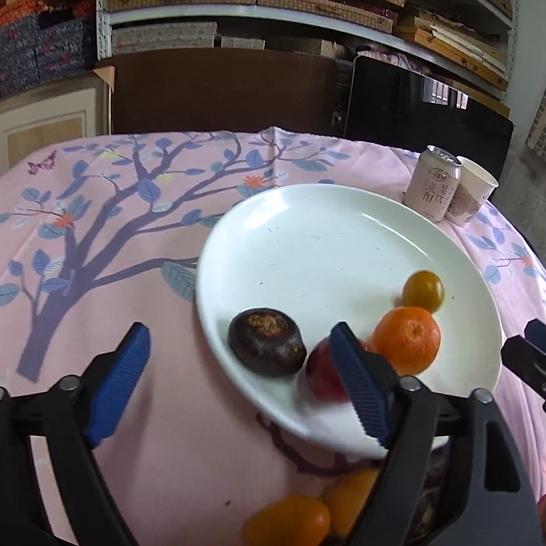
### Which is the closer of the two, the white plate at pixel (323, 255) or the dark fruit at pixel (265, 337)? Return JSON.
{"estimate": "dark fruit"}

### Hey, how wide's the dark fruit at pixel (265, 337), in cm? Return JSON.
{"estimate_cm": 4.2}

